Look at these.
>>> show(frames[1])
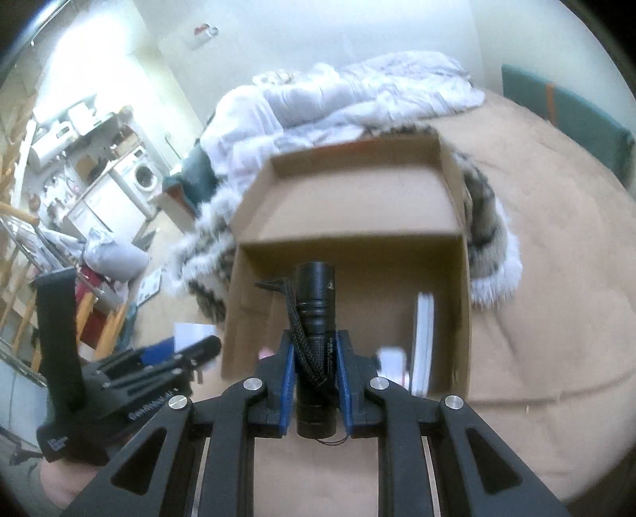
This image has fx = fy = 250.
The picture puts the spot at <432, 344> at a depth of 29.1 centimeters.
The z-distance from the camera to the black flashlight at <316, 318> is 11.5 centimeters.
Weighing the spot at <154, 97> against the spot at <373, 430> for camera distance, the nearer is the spot at <373, 430>.
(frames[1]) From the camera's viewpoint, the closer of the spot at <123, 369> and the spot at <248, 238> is the spot at <123, 369>.
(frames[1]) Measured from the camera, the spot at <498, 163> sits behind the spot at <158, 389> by 37.5 centimeters.
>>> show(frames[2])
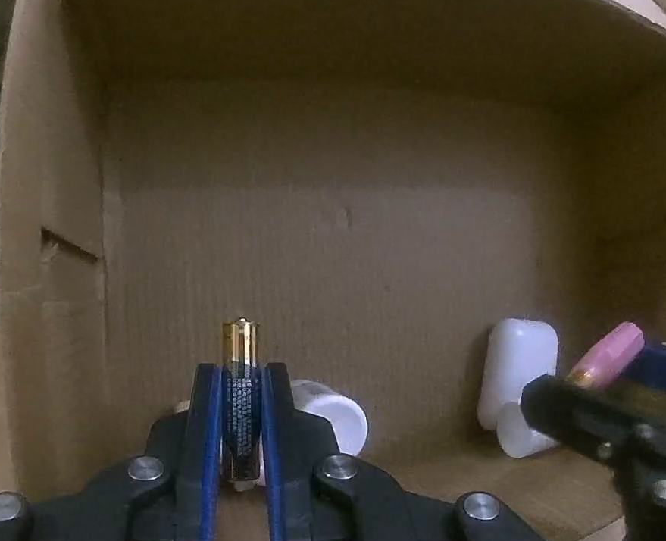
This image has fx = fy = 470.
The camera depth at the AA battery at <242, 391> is 11.3 centimeters.
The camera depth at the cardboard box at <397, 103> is 21.5 centimeters.
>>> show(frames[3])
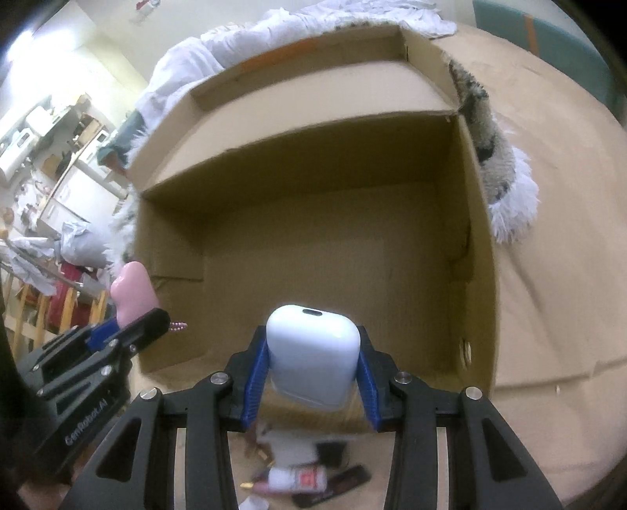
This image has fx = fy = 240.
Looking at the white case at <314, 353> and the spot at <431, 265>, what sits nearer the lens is the white case at <314, 353>.
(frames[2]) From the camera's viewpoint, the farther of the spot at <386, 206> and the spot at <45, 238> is the spot at <386, 206>.
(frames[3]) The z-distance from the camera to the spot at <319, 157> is 16.3 centimeters.
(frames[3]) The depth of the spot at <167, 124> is 21.3 centimeters.
